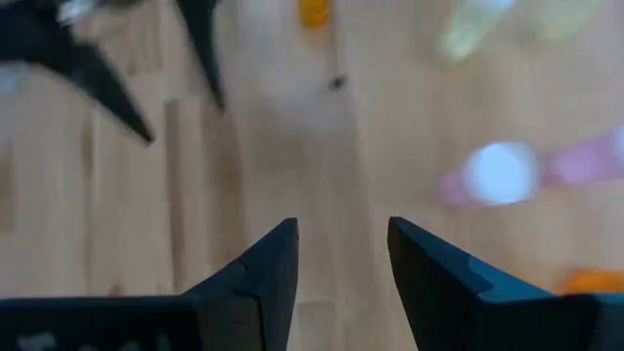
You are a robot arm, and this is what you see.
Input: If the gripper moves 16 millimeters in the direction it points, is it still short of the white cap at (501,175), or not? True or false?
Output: true
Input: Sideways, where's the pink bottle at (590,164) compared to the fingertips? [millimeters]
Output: right by 128
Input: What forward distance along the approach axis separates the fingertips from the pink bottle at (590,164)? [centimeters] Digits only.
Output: 5.8
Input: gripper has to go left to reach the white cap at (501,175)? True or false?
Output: false
